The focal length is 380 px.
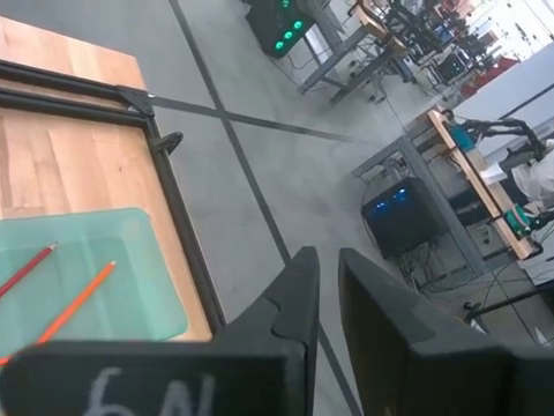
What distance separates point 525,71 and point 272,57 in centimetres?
242.7

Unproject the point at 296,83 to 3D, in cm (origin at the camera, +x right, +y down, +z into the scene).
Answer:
(18.8, -121.5, 364.8)

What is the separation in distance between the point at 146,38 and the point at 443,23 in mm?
2831

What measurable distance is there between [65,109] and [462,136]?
10.014 ft

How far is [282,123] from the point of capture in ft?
10.02

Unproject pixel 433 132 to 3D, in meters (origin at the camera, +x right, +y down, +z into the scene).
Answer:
(1.317, -0.637, 3.105)

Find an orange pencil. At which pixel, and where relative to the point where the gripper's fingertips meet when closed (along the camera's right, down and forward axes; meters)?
[83,296], offset (-0.262, 0.096, 0.377)

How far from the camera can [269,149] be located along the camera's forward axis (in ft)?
8.85

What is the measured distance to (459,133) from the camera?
3.02 m

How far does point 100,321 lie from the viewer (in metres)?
0.49

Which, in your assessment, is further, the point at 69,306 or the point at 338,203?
the point at 338,203

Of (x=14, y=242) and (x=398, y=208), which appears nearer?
(x=14, y=242)

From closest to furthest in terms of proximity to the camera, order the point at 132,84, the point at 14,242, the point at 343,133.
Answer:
the point at 14,242, the point at 132,84, the point at 343,133

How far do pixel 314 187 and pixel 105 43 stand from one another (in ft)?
5.40

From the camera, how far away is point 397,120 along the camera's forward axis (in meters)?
5.41

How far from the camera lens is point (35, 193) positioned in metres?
0.51

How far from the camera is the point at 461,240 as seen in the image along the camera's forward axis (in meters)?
2.89

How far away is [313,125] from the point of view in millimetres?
3427
